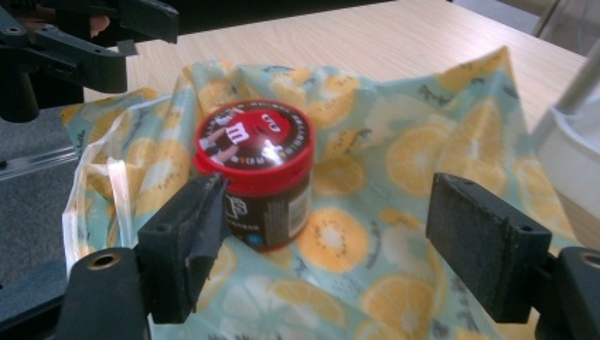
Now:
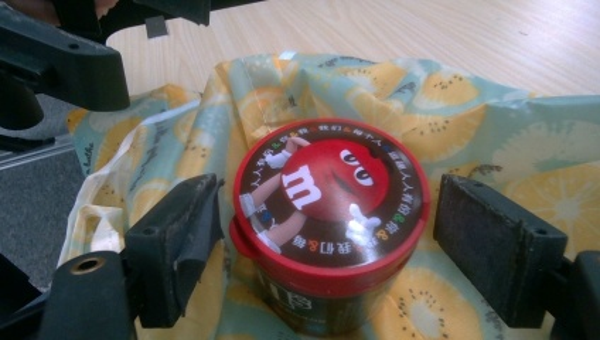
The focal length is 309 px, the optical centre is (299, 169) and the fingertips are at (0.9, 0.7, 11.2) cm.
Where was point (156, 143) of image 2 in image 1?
[140, 119]
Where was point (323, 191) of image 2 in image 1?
[250, 134]
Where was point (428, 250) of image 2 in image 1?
[336, 195]
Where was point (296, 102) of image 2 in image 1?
[237, 90]
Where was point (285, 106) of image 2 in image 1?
[229, 93]
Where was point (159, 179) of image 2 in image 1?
[145, 135]
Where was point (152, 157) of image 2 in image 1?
[138, 127]
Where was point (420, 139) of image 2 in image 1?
[320, 113]
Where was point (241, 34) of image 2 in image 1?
[201, 54]
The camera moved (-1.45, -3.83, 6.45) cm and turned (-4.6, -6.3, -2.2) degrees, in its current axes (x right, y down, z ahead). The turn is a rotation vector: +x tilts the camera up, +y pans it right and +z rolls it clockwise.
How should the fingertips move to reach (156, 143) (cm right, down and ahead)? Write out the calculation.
Same point in image 1: (140, 119)
Lens distortion: small
Without the rotation = (140, 119) rotated by (4.6, 6.3, 2.2) degrees = (181, 91)
Disparity in y = 91 - 143 = -52 px
Pixels from centre = 91 - 169 = -78 px
Depth = (focal length * move down - pixels from centre * move ahead) / disparity = (309 * (-3.83) - (-78) * 6.45) / (-52) = (-1183.47 - (-503.1)) / (-52) = -680.37 / (-52) = 13.1 cm
Right of the camera = (x - centre x) * depth / focal length = (156 - 299) * 13.1 / 309 = -6.1 cm
Down from the camera = (y - centre y) * depth / focal length = (143 - 169) * 13.1 / 309 = -1.1 cm
Offset = (right, down, depth) - fingertips = (-6.1, -1.1, 13.1) - (0.9, 0.7, 11.2) = (-7.0, -1.8, 1.9) cm
Between the fingers? no
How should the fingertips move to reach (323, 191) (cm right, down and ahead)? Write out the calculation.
Same point in image 1: (250, 134)
Lens distortion: small
Without the rotation = (250, 134) rotated by (4.6, 6.3, 2.2) degrees = (286, 108)
Disparity in y = 108 - 191 = -83 px
Pixels from centre = 108 - 169 = -61 px
Depth = (focal length * move down - pixels from centre * move ahead) / disparity = (309 * (-3.83) - (-61) * 6.45) / (-83) = (-1183.47 - (-393.45)) / (-83) = -790.02 / (-83) = 9.5 cm
Right of the camera = (x - centre x) * depth / focal length = (323 - 299) * 9.5 / 309 = 0.7 cm
Down from the camera = (y - centre y) * depth / focal length = (191 - 169) * 9.5 / 309 = 0.7 cm
Offset = (right, down, depth) - fingertips = (0.7, 0.7, 9.5) - (0.9, 0.7, 11.2) = (-0.2, 0.0, -1.7) cm
Between the fingers? yes
